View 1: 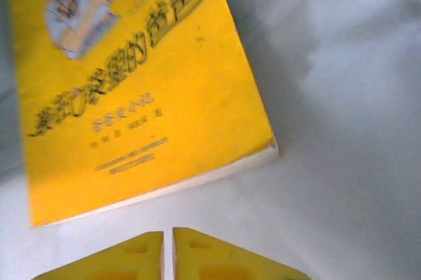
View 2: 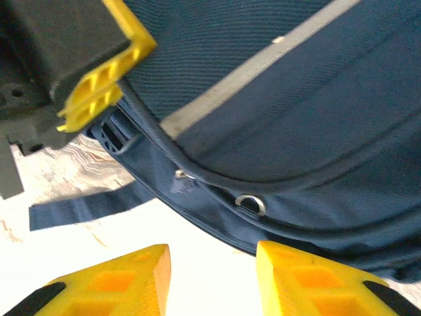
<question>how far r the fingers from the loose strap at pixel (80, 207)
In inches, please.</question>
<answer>The loose strap at pixel (80, 207) is 8.1 inches away.</answer>
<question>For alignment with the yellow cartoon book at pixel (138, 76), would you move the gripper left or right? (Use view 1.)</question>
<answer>Left, judging by the image.</answer>
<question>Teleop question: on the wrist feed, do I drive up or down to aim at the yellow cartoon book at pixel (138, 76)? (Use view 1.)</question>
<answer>Shift up.</answer>
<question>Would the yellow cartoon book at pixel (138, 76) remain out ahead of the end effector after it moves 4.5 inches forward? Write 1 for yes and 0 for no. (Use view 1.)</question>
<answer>0</answer>
